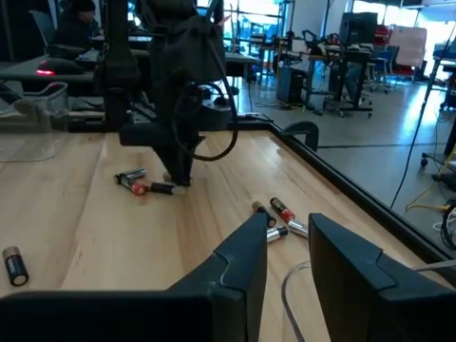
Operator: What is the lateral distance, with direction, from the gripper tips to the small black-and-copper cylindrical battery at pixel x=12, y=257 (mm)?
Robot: Left by 242 mm
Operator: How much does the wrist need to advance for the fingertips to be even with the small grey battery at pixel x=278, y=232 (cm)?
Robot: Around 23 cm
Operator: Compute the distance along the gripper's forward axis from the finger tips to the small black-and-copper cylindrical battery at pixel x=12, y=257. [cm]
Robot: Around 15 cm
